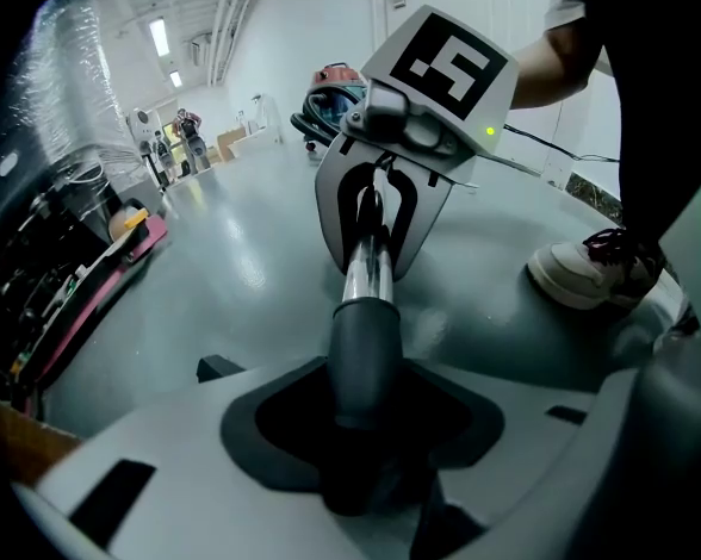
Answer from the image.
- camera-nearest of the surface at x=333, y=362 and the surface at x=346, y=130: surface at x=333, y=362
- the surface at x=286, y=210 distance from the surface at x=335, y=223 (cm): 28.1
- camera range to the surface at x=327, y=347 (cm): 16.5
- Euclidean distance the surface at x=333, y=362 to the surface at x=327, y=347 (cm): 8.7
